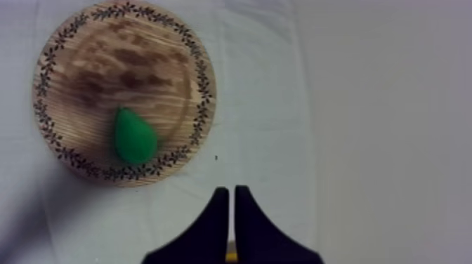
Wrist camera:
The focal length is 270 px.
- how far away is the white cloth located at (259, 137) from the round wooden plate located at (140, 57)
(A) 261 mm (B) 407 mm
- (A) 261 mm
